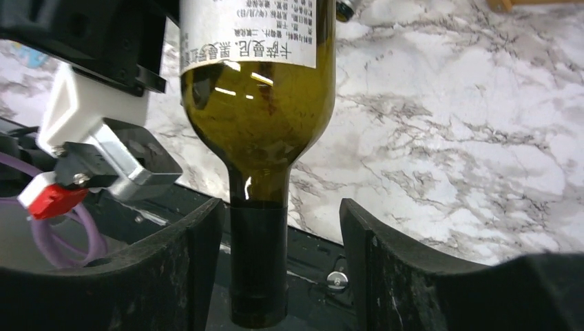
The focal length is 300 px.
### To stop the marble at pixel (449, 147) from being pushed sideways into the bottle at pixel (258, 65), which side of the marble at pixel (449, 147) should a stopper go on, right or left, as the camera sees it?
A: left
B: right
A

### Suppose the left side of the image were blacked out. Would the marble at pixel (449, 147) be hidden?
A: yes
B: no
B

